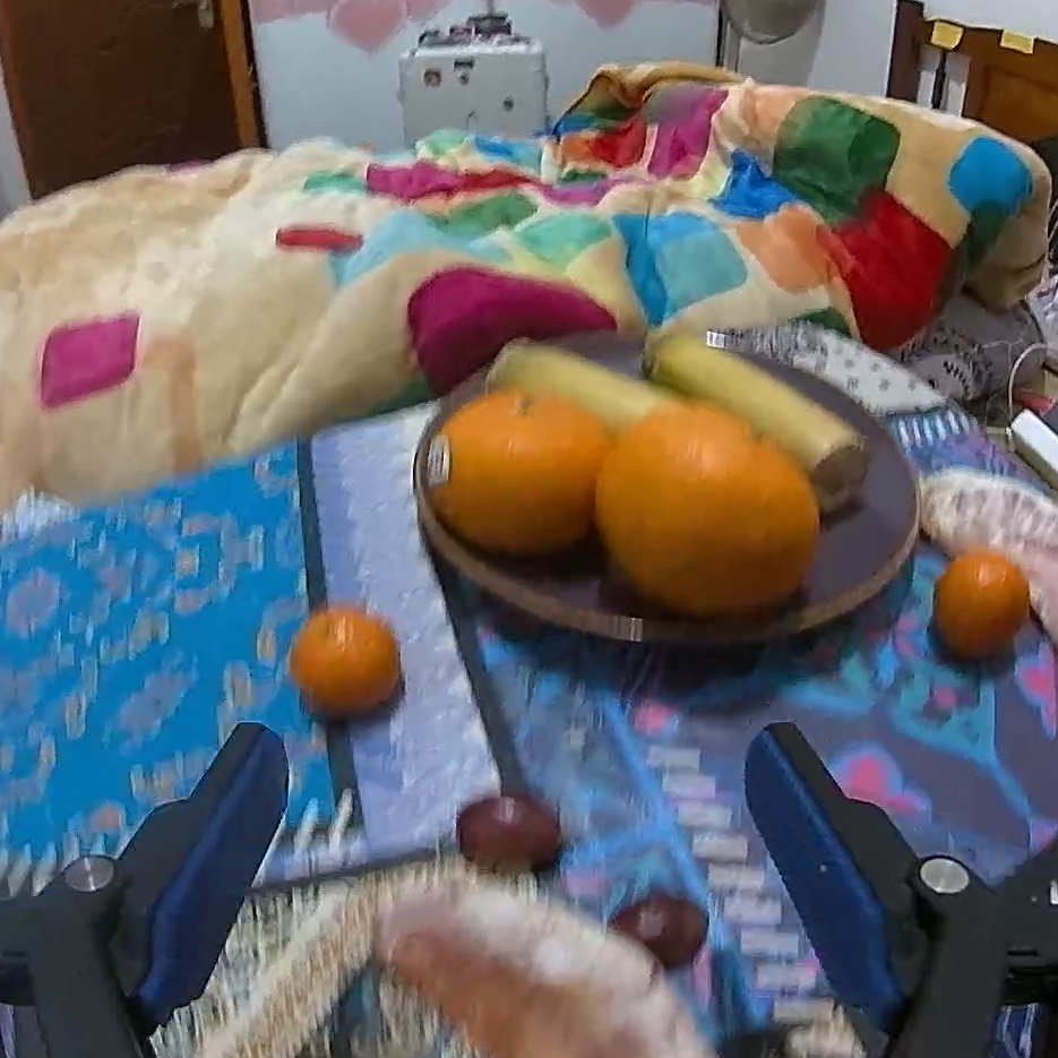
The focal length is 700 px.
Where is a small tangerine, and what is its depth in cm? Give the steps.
Pixel: (347, 663)
Endpoints: (286, 669), (401, 655)
Size in the image = sqrt((401 - 286)**2 + (669 - 655)**2) = 116 px
Real size ~ 3.5 cm
Distance from the camera = focal length * real size / size in the image = 700 * 3.5 / 116 = 21.1 cm
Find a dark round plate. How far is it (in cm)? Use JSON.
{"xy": [885, 556], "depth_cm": 21.2}
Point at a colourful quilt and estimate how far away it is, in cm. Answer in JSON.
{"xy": [404, 273], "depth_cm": 46.0}
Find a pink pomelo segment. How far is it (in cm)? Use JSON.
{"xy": [574, 1042], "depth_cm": 11.7}
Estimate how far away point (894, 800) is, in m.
0.17
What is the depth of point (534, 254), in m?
0.56
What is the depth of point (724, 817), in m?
0.17
